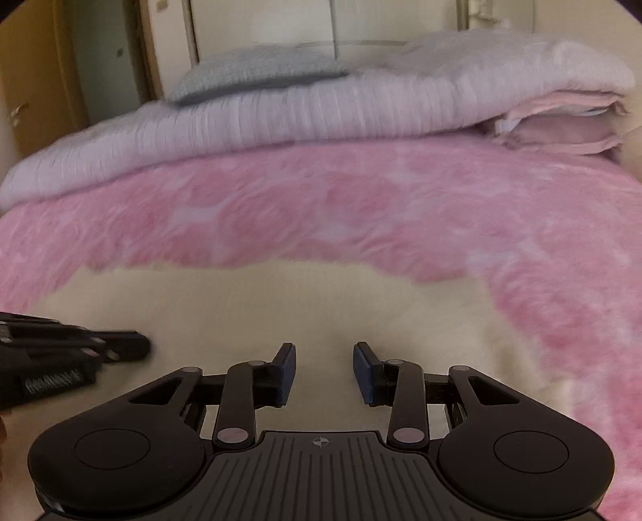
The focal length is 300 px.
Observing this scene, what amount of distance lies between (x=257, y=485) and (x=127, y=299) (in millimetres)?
264

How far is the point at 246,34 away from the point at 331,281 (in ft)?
6.406

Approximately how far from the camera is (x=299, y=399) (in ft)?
0.487

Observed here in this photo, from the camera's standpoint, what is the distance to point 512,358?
0.543 feet

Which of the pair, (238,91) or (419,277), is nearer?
(419,277)

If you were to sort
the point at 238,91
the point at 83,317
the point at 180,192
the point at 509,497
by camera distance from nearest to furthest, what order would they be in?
the point at 509,497 < the point at 83,317 < the point at 180,192 < the point at 238,91

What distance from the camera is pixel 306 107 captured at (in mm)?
471

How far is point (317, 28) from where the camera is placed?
4.486 ft

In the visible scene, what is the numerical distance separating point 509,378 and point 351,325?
0.373 feet

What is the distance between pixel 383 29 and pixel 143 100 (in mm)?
2489

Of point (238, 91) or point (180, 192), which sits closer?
point (180, 192)

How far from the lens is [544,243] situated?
0.834 feet

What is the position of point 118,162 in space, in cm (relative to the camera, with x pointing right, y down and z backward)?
(-44.5, -25.2, -51.0)

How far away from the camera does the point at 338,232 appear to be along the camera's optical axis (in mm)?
297

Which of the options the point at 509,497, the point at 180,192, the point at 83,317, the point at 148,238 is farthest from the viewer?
the point at 180,192

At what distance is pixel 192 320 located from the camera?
21.6 centimetres

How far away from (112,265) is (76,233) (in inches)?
7.64

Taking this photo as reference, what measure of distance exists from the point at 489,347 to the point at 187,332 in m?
0.216

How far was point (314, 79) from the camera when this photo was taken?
1.766ft

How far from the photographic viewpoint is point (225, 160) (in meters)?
0.495

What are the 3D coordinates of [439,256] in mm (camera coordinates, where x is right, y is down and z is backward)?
(106, -19, -256)

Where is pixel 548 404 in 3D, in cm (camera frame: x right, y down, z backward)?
(14.0, 7.9, -13.4)

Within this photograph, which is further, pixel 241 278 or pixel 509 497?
pixel 241 278
